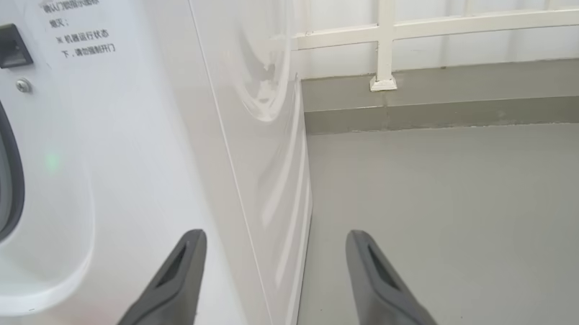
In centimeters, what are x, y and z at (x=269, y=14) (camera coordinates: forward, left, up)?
(41.8, 2.3, 16.4)

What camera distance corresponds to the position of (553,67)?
3.738ft

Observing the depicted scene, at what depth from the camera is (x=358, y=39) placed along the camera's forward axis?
111.9 centimetres

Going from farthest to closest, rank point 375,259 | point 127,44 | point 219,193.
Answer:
point 219,193 > point 127,44 > point 375,259

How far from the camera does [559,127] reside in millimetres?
980

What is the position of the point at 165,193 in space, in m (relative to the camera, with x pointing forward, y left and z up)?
(0.213, 0.077, -0.019)

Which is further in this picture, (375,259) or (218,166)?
(218,166)

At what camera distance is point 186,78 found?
197 millimetres

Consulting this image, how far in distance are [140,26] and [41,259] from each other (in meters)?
0.260

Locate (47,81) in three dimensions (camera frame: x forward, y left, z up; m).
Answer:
(0.202, 0.141, 0.047)

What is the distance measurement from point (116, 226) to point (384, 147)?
2.792 feet

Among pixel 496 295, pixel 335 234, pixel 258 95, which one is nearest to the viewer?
pixel 258 95

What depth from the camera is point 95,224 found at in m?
0.237

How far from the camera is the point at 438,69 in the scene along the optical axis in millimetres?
1249

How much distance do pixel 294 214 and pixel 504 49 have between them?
104.6 cm

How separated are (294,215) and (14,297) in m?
0.365

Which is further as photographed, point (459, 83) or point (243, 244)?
point (459, 83)

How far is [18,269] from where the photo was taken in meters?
0.316

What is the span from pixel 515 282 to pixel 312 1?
94.9 centimetres

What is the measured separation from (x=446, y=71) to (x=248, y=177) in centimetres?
110.3

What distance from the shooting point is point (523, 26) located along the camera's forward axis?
1032mm

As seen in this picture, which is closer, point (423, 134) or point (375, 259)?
point (375, 259)

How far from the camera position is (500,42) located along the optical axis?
3.944 ft
